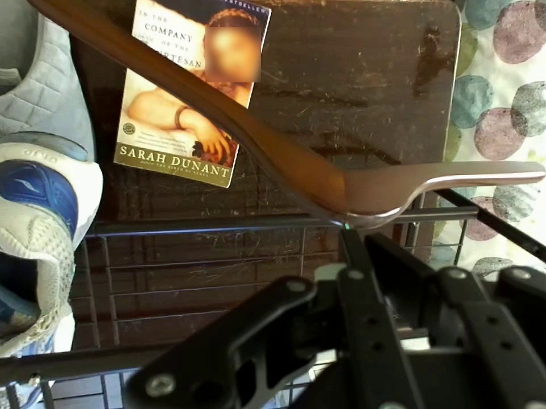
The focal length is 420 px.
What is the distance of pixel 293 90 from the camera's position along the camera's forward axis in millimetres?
513

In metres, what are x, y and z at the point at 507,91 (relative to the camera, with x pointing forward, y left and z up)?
(1.055, -0.608, 0.293)

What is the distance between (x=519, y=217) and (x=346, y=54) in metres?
0.937

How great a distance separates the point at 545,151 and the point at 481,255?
13.76 inches

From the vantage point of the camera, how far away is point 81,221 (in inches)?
12.69

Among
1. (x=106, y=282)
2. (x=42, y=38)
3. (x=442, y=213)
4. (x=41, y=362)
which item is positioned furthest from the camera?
(x=106, y=282)

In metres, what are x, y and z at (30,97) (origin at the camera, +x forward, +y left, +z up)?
(0.389, 0.219, 0.097)

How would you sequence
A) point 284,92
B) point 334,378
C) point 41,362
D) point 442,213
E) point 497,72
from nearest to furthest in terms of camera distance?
point 334,378
point 41,362
point 442,213
point 284,92
point 497,72

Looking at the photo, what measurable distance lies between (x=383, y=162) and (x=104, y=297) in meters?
0.423

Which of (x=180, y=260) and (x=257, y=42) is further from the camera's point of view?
(x=180, y=260)

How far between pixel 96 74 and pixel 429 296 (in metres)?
0.447

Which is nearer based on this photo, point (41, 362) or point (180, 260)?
point (41, 362)

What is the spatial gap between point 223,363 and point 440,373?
4.6cm

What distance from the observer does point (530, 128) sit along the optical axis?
3.470ft

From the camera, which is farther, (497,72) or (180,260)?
(497,72)

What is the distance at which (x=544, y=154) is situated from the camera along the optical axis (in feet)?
3.566

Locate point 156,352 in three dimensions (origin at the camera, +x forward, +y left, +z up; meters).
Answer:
(0.231, 0.064, -0.081)

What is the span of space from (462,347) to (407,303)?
32 mm

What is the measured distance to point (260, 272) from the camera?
60.0cm

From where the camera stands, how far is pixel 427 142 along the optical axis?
579 millimetres

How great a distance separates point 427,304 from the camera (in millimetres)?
103

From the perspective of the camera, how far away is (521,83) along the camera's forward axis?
1.034m

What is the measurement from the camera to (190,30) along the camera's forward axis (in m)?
0.443
